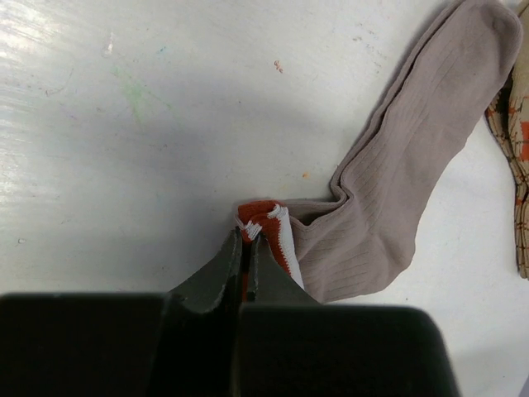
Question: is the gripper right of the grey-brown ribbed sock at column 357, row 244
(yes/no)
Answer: No.

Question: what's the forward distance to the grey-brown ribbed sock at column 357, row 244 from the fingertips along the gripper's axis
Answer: 1.1 in.

